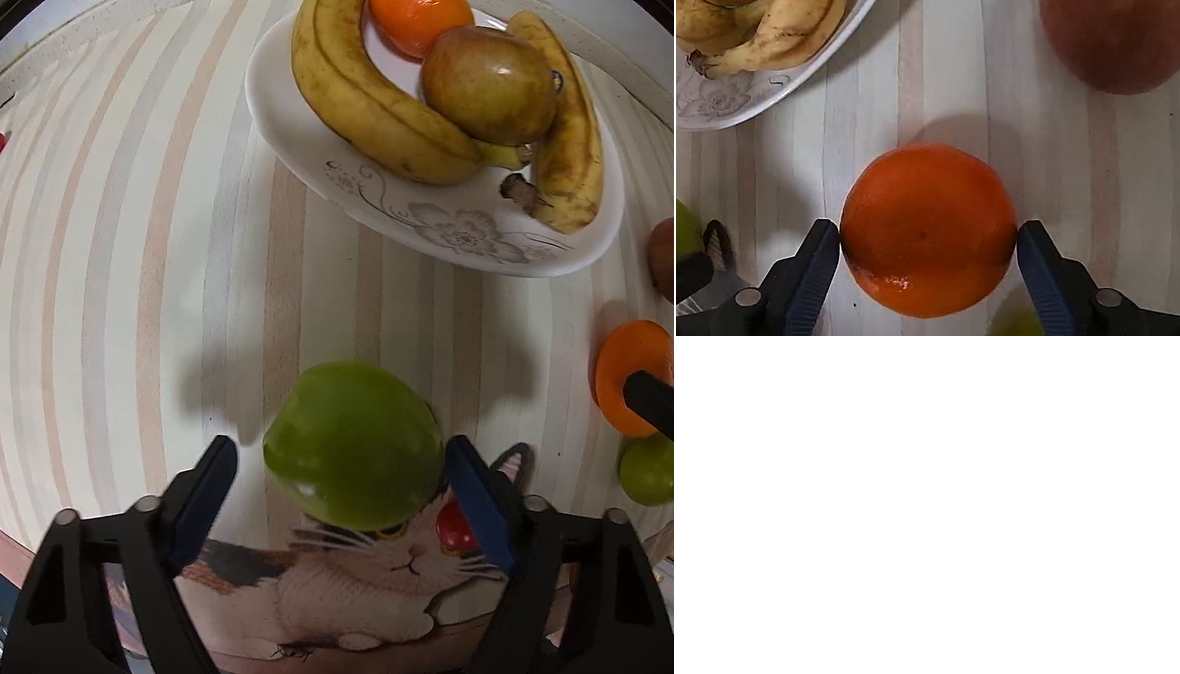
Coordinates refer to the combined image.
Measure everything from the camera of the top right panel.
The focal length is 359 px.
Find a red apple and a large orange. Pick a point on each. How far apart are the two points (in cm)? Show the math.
Red apple: at (1124, 2), depth ≈ 9.0 cm
Large orange: at (925, 229), depth ≈ 10.4 cm
Difference across the image ≈ 9.0 cm
Depth difference = 10.4 - 9.0 = 1.4 cm
Distance = sqrt(difference across the image^2 + depth difference^2) = sqrt(9.0^2 + 1.4^2) = 9.1 cm
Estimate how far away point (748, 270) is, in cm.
17.4
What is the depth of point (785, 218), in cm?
17.1
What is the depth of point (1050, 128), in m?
0.146
